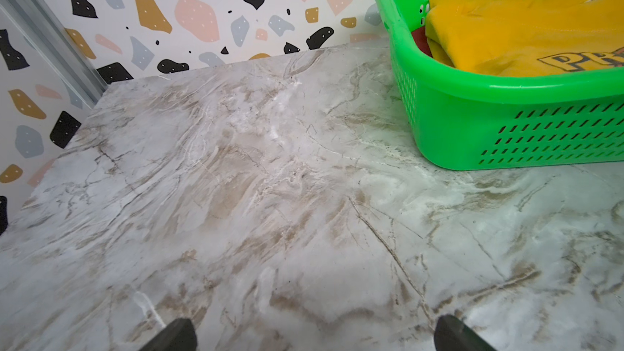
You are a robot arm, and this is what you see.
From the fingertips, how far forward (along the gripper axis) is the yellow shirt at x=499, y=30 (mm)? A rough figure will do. 224
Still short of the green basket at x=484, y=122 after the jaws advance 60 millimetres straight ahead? yes
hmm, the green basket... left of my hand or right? right
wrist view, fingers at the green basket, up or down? up
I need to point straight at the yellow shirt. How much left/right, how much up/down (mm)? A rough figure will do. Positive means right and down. (183, -110)
